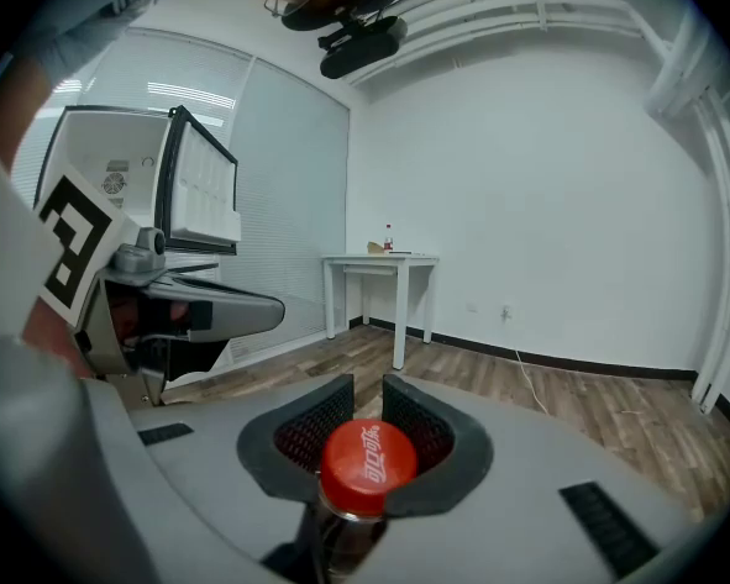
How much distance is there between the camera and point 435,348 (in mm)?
1459

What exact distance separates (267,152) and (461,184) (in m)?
1.476

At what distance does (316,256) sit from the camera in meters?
1.537

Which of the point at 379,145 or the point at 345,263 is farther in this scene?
the point at 379,145

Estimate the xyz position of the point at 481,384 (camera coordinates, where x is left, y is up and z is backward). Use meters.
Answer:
(-0.692, -0.566, -0.951)

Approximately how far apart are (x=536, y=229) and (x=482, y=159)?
2.145 feet

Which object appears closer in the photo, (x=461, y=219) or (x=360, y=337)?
(x=461, y=219)

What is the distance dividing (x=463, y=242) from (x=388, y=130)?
1402 mm

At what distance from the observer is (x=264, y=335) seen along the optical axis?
4.183ft

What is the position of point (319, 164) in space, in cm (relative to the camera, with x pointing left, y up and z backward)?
(40.1, 109.2, -138.4)

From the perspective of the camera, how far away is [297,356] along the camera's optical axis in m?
1.333

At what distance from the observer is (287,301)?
1.389 meters

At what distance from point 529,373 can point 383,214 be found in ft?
5.882

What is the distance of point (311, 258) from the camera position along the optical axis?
1507 millimetres

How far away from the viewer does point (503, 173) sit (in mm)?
1000

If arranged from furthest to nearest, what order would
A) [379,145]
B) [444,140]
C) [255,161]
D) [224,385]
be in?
[379,145]
[444,140]
[255,161]
[224,385]

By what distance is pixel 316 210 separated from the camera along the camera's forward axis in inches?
57.50
